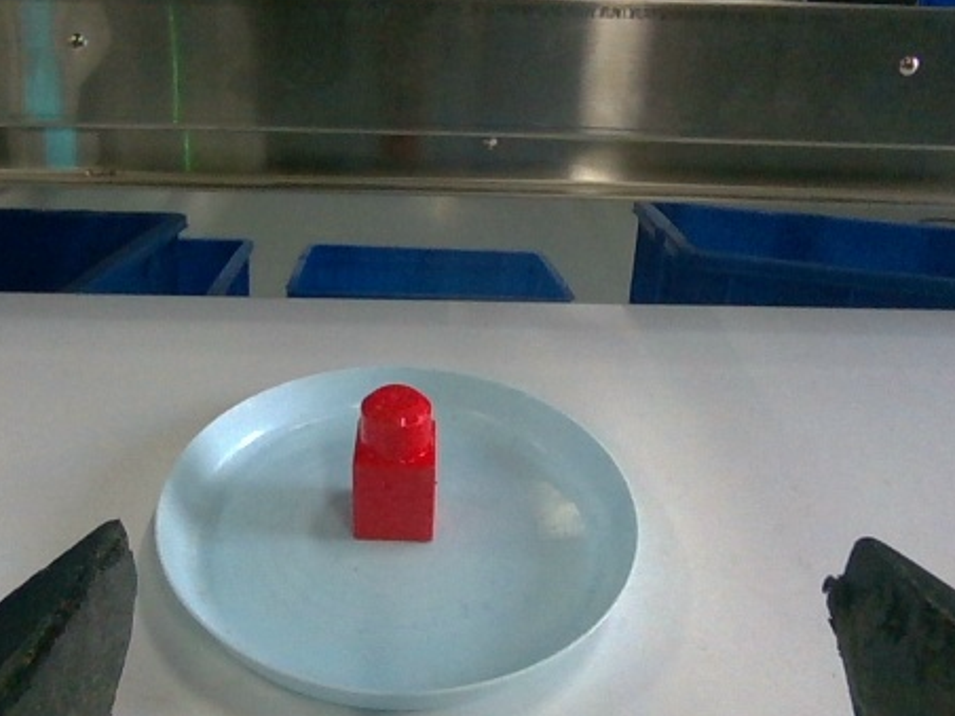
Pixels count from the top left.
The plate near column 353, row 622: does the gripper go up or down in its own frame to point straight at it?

down

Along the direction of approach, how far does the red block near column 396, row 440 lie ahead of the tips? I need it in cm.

18.1 cm

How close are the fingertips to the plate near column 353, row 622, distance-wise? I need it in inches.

8.4 in

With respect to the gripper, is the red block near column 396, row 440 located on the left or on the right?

left

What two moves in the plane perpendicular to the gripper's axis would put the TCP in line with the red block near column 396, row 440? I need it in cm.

1.5 cm to the left, 11.2 cm down

